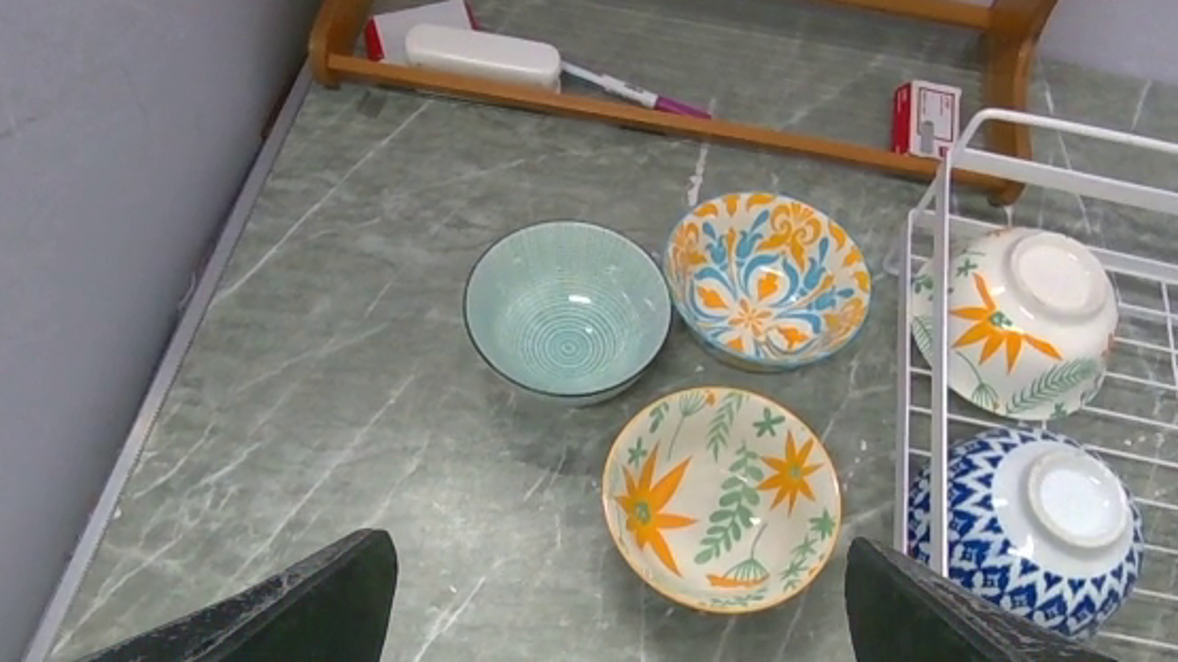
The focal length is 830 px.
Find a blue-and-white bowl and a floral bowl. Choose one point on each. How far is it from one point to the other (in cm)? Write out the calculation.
Blue-and-white bowl: at (1043, 520), depth ≈ 37.5 cm
Floral bowl: at (722, 510), depth ≈ 46.0 cm
Gap across the image ≈ 13.6 cm
Depth gap = 46.0 - 37.5 = 8.5 cm
Distance = sqrt(gap across the image^2 + depth gap^2) = sqrt(13.6^2 + 8.5^2) = 16.0 cm
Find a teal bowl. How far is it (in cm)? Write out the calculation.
Location: (567, 302)
Opposite edges: (476, 264), (654, 353)
Apparent size = sqrt((654 - 476)^2 + (353 - 264)^2) = 199 px
Actual size ≈ 11.0 cm
Depth = focal length * actual size / apparent size = 830 * 11.0 / 199 = 45.9 cm
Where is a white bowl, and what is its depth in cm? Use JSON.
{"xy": [1030, 291], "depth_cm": 43.4}
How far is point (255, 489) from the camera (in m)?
0.450
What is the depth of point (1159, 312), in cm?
55.8
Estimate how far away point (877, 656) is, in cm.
12.9
